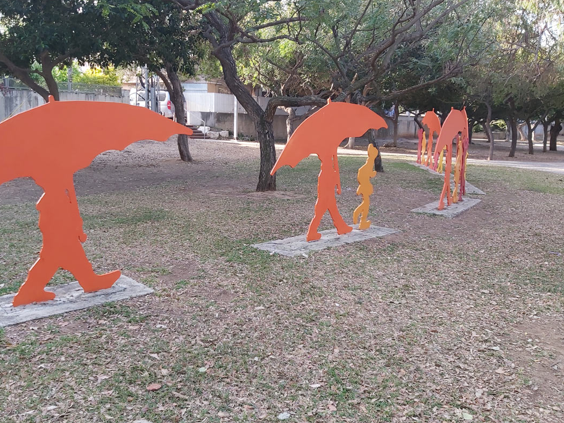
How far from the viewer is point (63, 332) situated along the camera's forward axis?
4100 millimetres

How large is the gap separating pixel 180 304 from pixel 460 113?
7.72m

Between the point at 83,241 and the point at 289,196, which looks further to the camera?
the point at 289,196

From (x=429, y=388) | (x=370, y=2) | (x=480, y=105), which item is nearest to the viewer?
(x=429, y=388)

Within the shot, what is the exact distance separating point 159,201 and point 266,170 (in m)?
2.54

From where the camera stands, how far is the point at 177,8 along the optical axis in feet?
39.9

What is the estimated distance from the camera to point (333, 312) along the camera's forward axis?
4.83 meters

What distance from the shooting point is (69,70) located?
22.7 m

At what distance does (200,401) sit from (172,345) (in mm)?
809

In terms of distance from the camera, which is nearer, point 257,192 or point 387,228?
point 387,228

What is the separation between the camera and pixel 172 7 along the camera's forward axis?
12133 mm

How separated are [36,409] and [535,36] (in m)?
17.0

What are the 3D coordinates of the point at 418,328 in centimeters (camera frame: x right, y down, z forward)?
(115, 99, 456)

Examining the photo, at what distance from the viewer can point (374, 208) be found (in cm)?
1032

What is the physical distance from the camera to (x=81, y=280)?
4804 millimetres

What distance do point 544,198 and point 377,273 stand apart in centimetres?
830

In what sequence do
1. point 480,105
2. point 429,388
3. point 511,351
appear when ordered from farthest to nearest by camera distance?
point 480,105 > point 511,351 > point 429,388

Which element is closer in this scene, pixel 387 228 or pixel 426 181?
pixel 387 228

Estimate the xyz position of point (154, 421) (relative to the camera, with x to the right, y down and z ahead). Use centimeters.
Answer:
(-74, 122, 305)

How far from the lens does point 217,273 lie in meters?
5.75

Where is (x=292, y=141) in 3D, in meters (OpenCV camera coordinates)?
(0.13, -0.90, 6.73)

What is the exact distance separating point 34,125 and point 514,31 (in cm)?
1619

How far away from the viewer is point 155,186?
12182 mm
